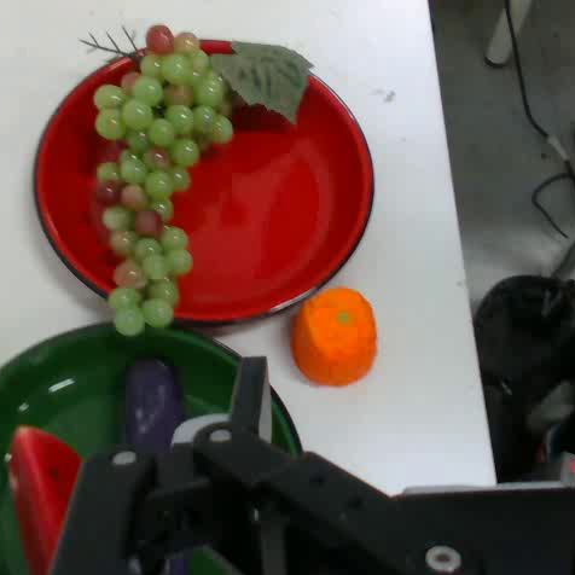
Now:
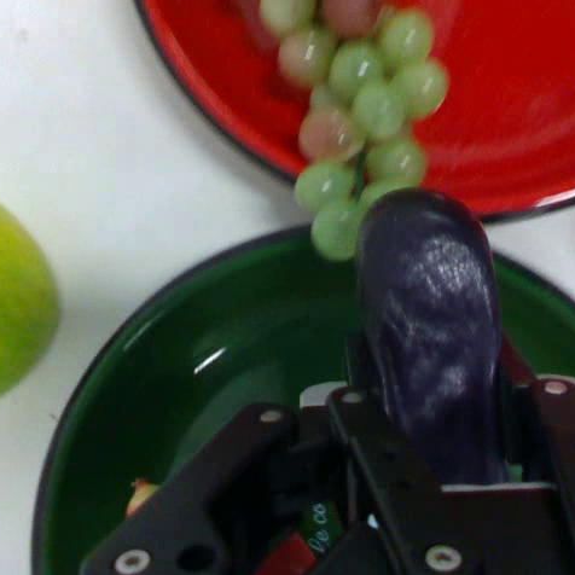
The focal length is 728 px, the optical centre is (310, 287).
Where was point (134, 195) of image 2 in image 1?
[19, 305]
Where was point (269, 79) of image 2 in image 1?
[106, 251]
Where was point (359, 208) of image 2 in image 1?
[141, 310]
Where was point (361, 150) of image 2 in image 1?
[145, 284]
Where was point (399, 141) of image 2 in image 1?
[165, 282]
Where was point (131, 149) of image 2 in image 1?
[21, 281]
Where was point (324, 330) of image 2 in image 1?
[118, 382]
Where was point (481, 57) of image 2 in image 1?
[218, 253]
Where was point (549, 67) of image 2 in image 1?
[251, 261]
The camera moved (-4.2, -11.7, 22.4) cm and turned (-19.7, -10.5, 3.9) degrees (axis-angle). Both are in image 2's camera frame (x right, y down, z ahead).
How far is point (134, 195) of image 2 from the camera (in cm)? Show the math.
In image 1: (19, 305)
Lens distortion: small
Without the rotation = (19, 305) rotated by (19.7, 10.5, -3.9) degrees = (149, 68)
Disparity in y = 68 − 195 = -127 px
Pixels from centre = 68 − 287 = -219 px
Depth = (focal length × move down − pixels from centre × move ahead) / disparity = (728 × (-11.7) − (-219) × 22.4) / (-127) = (-8517.6 − (-4905.6)) / (-127) = -3612 / (-127) = 28.4 cm
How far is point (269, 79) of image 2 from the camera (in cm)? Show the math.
In image 1: (106, 251)
Lens distortion: small
Without the rotation = (106, 251) rotated by (19.7, 10.5, -3.9) degrees = (225, 1)
Disparity in y = 1 − 79 = -78 px
Pixels from centre = 1 − 287 = -286 px
Depth = (focal length × move down − pixels from centre × move ahead) / disparity = (728 × (-11.7) − (-286) × 22.4) / (-78) = (-8517.6 − (-6406.4)) / (-78) = -2111.2 / (-78) = 27.1 cm
